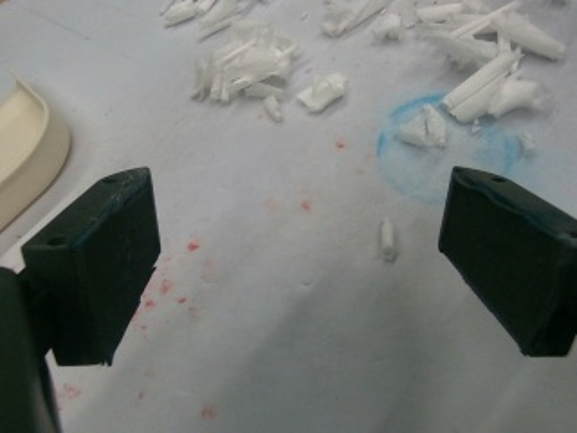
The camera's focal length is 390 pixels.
From where the camera stands, is the surface at <213, 82> or the surface at <199, 376> closer?
=> That would be the surface at <199, 376>.
Measured from the camera, is the surface at <505, 271> farther than the single small scrap at <386, 239>?
=> No.
I'm wondering how far the surface at <395, 204> is from the surface at <199, 376>. No need to be exact.
=> I get 9 centimeters.
